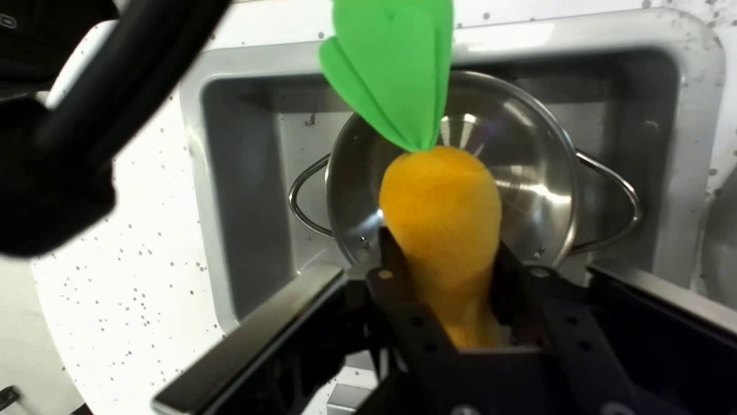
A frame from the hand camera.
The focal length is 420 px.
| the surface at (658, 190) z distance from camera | 18 centimetres |
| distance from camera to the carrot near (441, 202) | 14 centimetres |
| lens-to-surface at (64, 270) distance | 33 centimetres |
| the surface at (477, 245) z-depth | 13 centimetres |
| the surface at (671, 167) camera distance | 17 centimetres |
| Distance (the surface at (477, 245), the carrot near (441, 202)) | 2 centimetres |
